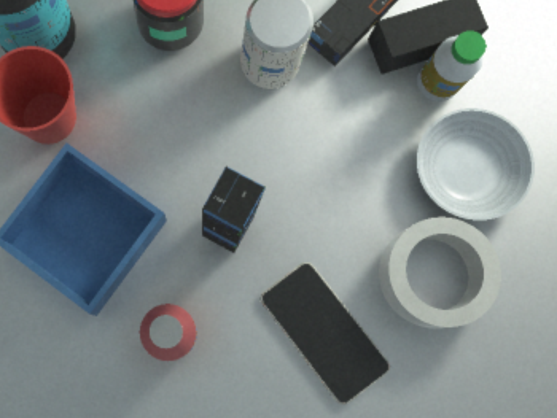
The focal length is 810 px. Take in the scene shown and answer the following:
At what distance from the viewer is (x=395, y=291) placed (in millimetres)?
834

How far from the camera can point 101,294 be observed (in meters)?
0.80

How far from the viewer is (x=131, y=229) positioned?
0.86m

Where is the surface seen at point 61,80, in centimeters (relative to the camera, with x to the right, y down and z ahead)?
(-22.9, -13.7, 83.4)

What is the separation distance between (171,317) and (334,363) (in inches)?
8.07

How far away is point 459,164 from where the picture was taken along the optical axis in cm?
90.8

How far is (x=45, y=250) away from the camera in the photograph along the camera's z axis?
0.85 metres

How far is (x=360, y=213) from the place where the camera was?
2.931 ft

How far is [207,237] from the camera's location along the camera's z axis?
86.2cm

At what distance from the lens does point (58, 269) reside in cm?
85.0

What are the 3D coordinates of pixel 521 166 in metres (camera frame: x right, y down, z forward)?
(0.251, -0.046, 0.897)

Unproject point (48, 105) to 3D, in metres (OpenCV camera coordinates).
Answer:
(-0.256, -0.116, 0.878)

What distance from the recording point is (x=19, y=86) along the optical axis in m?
0.84
